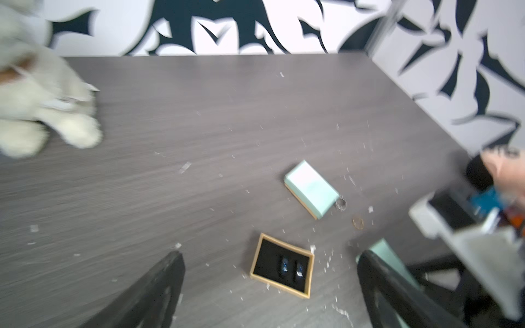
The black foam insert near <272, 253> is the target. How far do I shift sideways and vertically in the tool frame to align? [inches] 0.3 inches to the right; 5.2 inches down
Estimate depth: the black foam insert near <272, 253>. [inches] 9.8 inches
